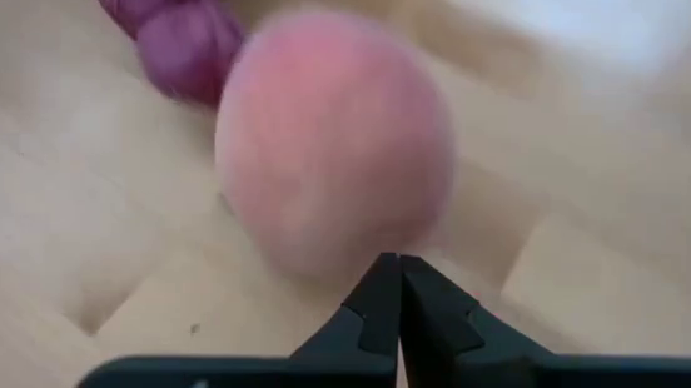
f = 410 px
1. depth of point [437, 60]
About 0.212 metres.
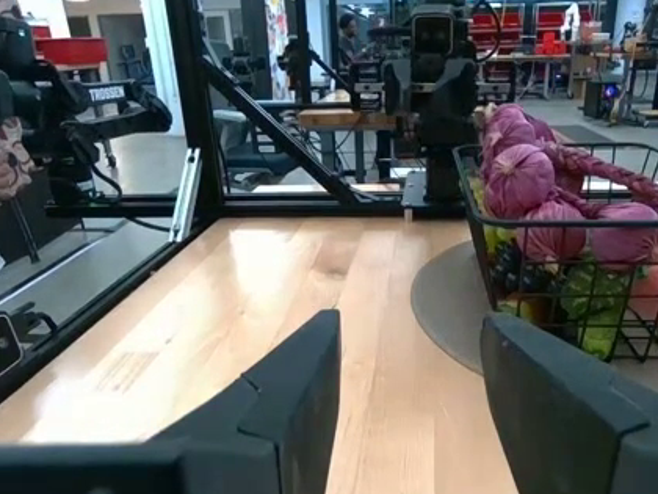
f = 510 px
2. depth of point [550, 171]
About 0.392 metres.
